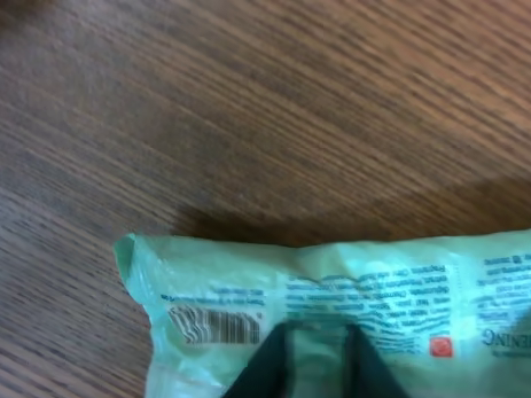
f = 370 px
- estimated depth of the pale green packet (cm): 8.8
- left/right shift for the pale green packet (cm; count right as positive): 3.7
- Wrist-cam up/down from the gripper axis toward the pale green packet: up
